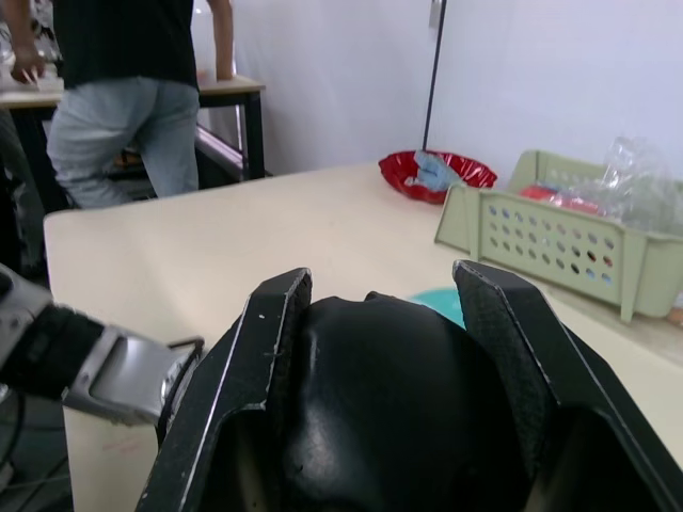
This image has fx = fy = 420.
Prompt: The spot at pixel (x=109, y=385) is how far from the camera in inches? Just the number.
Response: 11.5

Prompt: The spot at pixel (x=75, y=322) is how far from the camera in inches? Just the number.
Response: 11.5

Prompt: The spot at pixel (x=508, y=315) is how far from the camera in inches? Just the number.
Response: 2.8

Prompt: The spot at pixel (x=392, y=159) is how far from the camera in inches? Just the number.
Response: 35.1

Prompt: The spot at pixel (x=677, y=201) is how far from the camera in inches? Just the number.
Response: 20.0

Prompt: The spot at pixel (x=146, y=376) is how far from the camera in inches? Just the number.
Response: 11.8

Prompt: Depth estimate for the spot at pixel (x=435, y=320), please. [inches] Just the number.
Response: 3.2

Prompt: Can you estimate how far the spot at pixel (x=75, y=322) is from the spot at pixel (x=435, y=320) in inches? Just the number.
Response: 11.7

